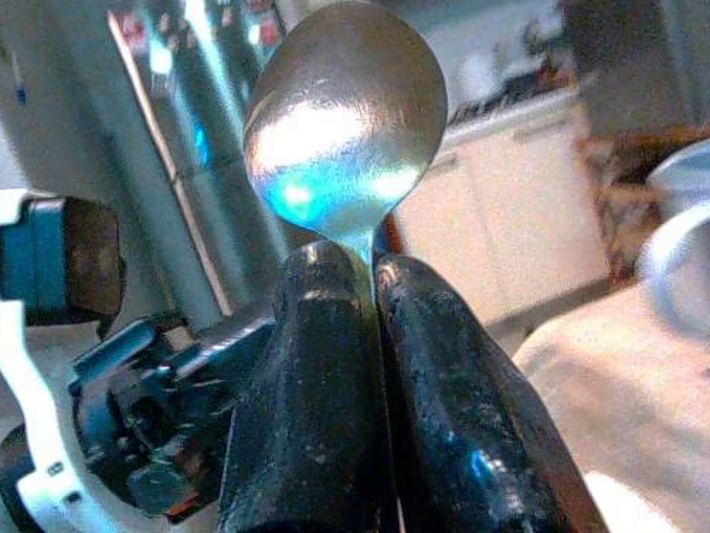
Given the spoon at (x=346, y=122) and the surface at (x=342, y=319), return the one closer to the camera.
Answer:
It looks like the surface at (x=342, y=319) is nearer.
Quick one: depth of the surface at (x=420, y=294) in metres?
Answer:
Estimated at 0.08 m.
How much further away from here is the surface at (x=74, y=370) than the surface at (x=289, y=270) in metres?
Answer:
The surface at (x=74, y=370) sits 0.08 m further back.
